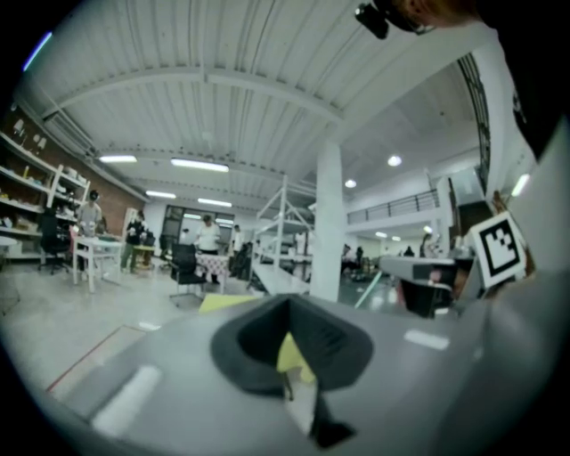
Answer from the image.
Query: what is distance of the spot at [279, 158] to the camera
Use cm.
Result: It's roughly 258.9 cm from the lens.
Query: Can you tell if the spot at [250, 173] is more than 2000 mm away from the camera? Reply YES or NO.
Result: YES.
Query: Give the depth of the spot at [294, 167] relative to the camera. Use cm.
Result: I'd estimate 284.8 cm.
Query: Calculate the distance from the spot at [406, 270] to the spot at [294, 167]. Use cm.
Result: That's roughly 305.8 cm.
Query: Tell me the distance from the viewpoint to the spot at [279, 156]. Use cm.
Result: Roughly 250.0 cm from the viewpoint.
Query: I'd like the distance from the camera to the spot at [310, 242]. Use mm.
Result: It's 7618 mm away.
